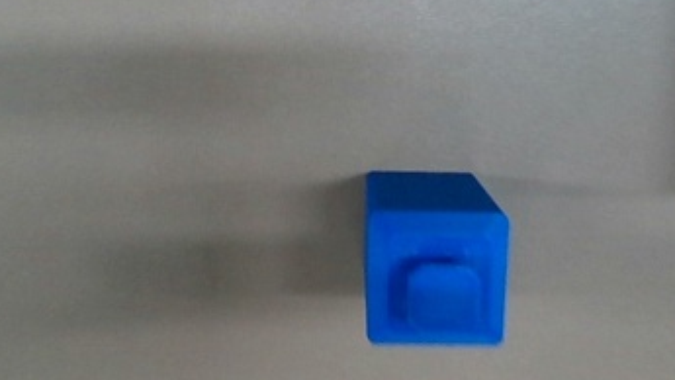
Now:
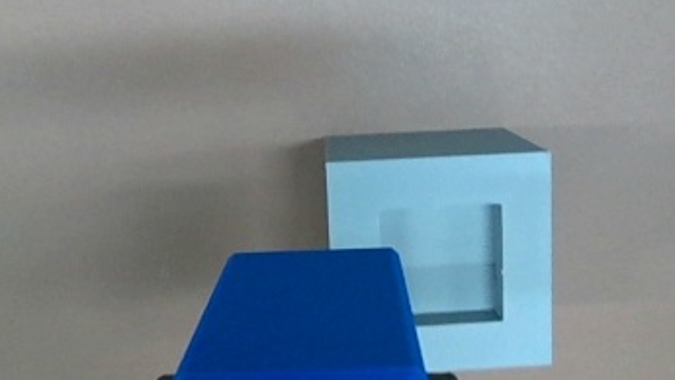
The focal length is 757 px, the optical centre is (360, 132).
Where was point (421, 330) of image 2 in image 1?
out of view
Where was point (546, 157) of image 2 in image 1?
out of view
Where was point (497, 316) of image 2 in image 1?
out of view
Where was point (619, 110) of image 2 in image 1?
out of view
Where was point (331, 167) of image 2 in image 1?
out of view
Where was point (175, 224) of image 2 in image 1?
[552, 51]
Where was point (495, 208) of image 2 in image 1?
out of view
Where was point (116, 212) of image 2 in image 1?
[482, 30]
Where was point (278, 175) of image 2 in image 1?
out of view
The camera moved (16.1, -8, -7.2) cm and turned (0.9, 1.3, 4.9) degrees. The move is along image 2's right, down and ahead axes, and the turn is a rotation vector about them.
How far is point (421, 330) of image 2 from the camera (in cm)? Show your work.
Match in image 1: out of view, so can't triangulate
Estimated depth ≈ 31.0 cm
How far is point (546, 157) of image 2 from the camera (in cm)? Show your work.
Match in image 1: out of view, so can't triangulate
Estimated depth ≈ 30.3 cm
